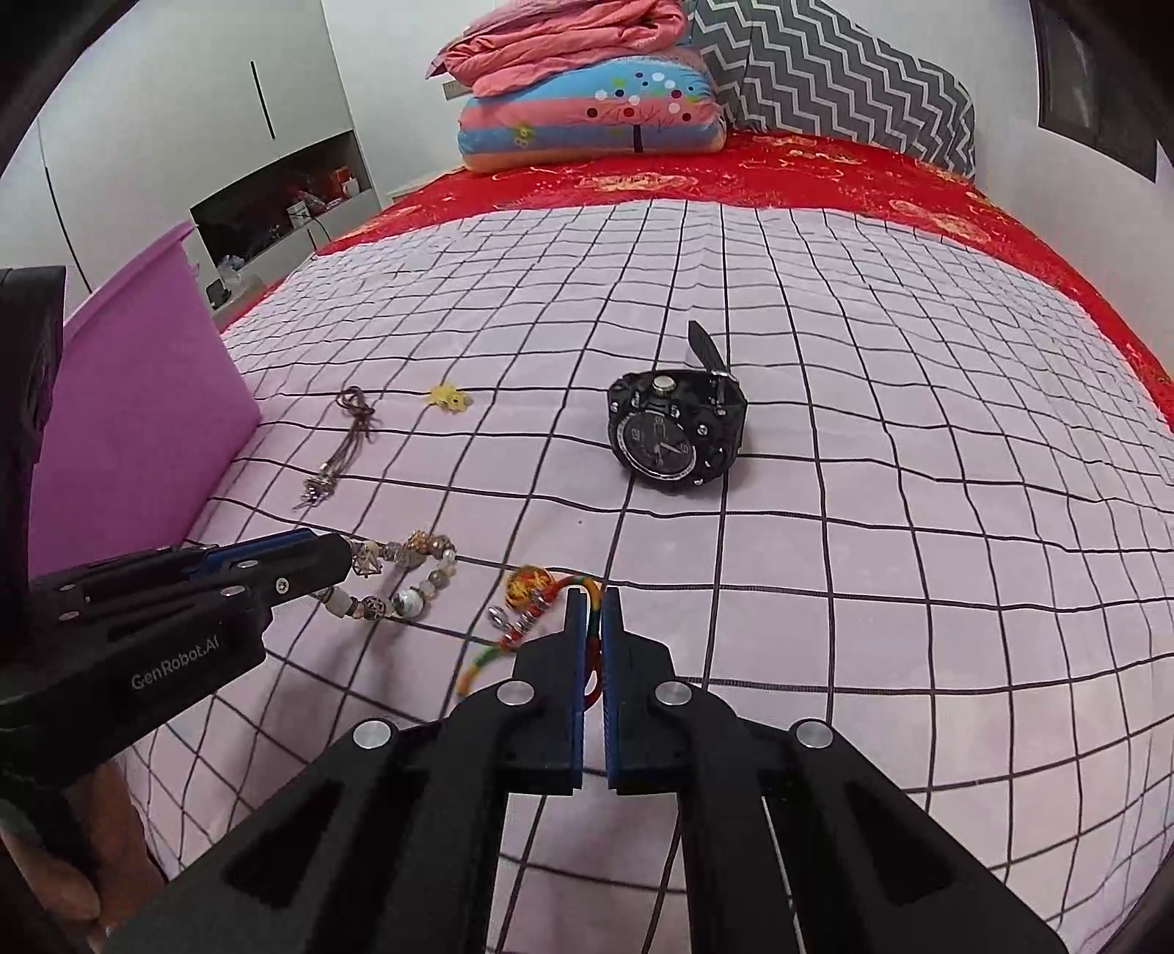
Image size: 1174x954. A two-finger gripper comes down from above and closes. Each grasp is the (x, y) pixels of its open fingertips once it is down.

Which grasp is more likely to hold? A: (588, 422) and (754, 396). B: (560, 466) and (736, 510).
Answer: A

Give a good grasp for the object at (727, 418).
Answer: [[599, 408], [756, 447]]

